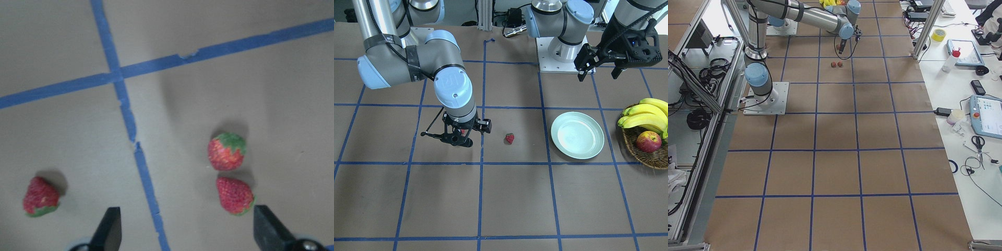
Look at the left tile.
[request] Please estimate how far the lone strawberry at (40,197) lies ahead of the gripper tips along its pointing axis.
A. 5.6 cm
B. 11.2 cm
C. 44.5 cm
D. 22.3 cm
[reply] A
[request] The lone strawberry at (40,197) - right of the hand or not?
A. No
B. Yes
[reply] A
